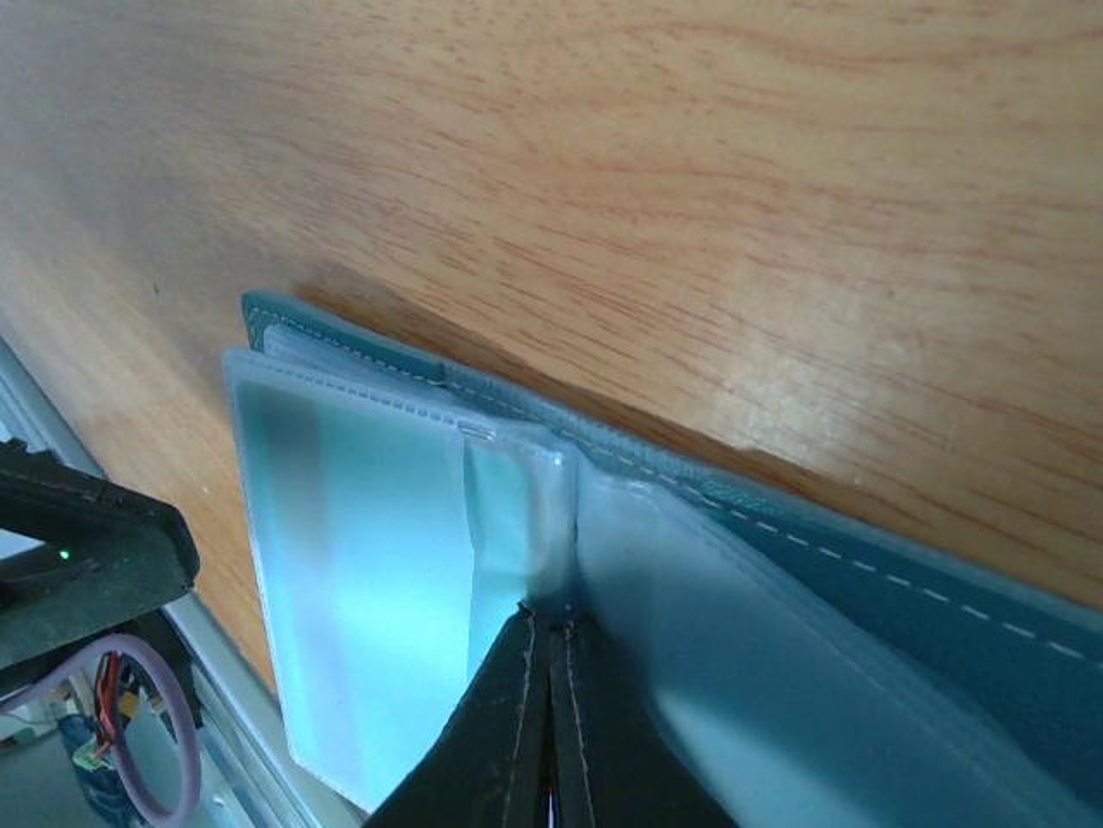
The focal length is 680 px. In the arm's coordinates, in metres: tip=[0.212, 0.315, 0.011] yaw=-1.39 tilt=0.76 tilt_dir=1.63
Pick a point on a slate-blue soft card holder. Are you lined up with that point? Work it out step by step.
Slate-blue soft card holder: pixel (1012, 647)
Where the gripper would land if lowered vertically: (572, 634)
Gap right in the image ≈ 0.050 m
Gap up in the image ≈ 0.028 m
Image right, in the arm's axes = (cos(yaw), sin(yaw)) = (cos(-1.39), sin(-1.39)) = (0.180, -0.984)
Image up, in the arm's axes = (-sin(yaw), cos(yaw)) = (0.984, 0.180)
Move = gap right × image right + gap up × image up = 0.050 × (0.180, -0.984) + 0.028 × (0.984, 0.180) = (0.037, -0.044) m
Target = tip + move = (0.212, 0.315) + (0.037, -0.044) = (0.249, 0.271) m
Length of the move = √(0.037² + (-0.044)²) = 0.057 m
Lined up (within 0.02 m)? 0.057 ≥ 0.02, so no
